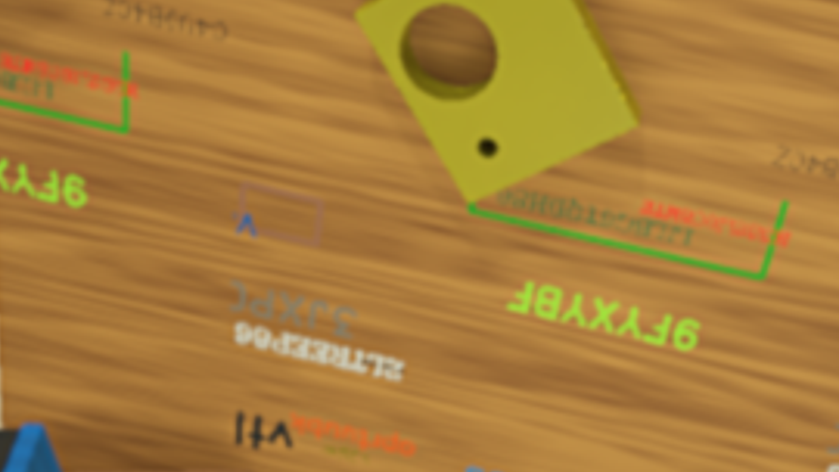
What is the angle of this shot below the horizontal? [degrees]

60

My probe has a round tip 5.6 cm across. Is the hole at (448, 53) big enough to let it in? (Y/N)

N

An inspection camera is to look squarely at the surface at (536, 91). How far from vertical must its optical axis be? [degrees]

0

